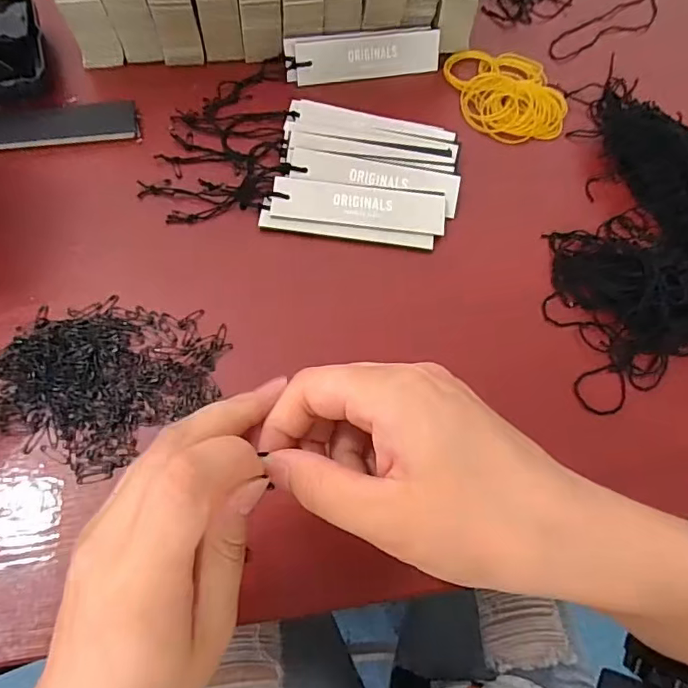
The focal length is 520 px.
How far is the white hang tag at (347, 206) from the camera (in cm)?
37.7
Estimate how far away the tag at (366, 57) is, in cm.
44.0
